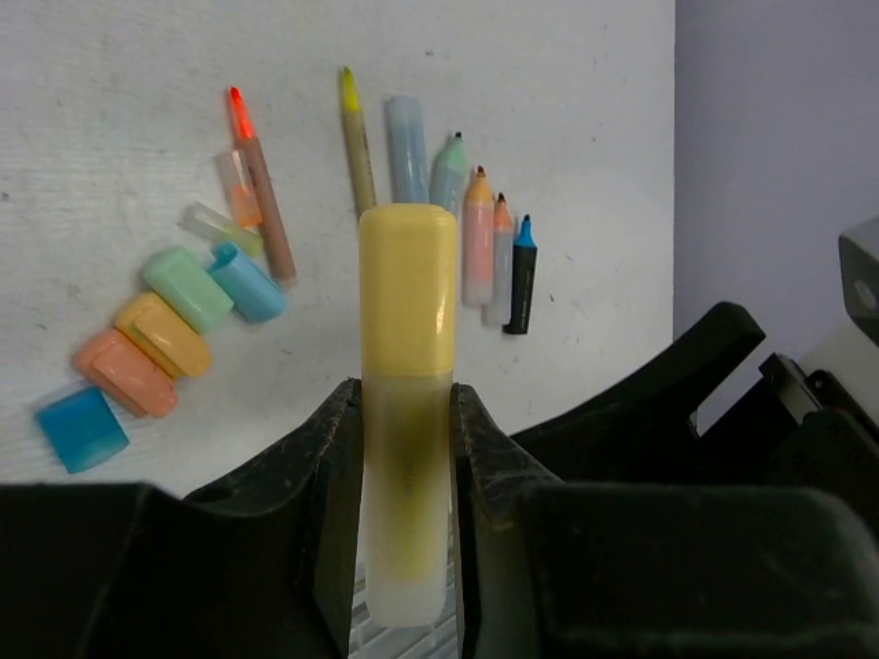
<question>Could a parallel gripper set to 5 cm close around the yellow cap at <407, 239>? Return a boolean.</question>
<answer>True</answer>
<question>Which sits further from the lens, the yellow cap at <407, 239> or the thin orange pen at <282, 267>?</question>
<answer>The thin orange pen</answer>
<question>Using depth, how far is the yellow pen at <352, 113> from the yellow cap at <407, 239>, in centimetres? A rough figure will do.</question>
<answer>23 cm</answer>
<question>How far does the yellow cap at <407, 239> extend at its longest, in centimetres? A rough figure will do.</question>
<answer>4 cm</answer>
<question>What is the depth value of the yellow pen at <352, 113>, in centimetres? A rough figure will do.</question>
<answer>32 cm</answer>
